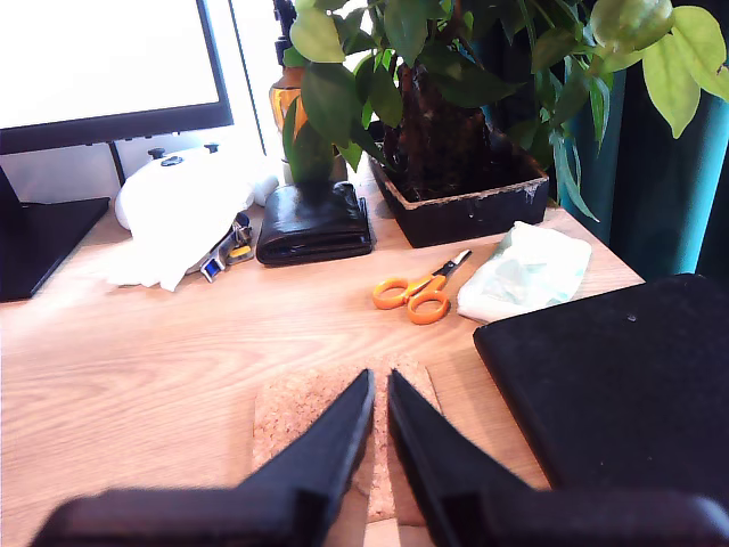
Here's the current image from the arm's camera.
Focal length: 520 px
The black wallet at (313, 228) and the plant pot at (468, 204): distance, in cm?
The Euclidean distance from the black wallet at (313, 228) to the plant pot at (468, 204) measures 12.6 cm.
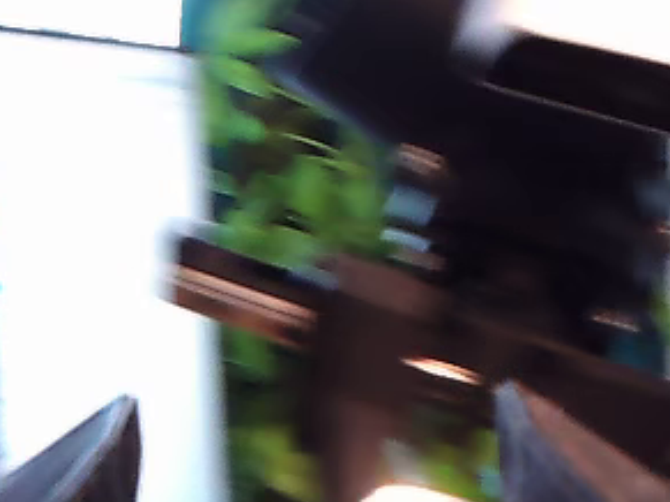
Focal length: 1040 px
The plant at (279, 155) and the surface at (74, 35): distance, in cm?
The Euclidean distance from the plant at (279, 155) to the surface at (74, 35) measures 27.4 cm.
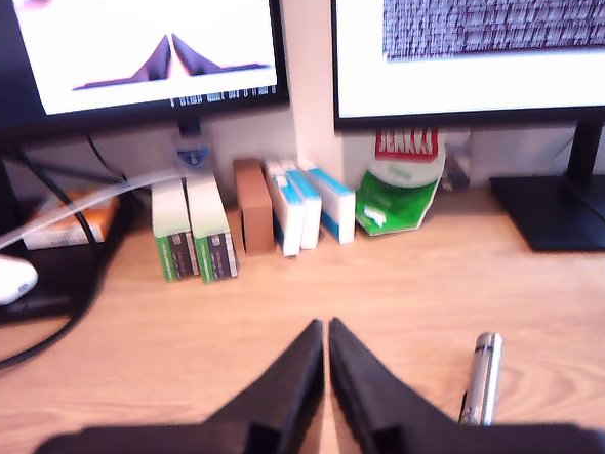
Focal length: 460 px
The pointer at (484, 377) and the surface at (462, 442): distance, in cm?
The Euclidean distance from the pointer at (484, 377) to the surface at (462, 442) measures 24.8 cm.
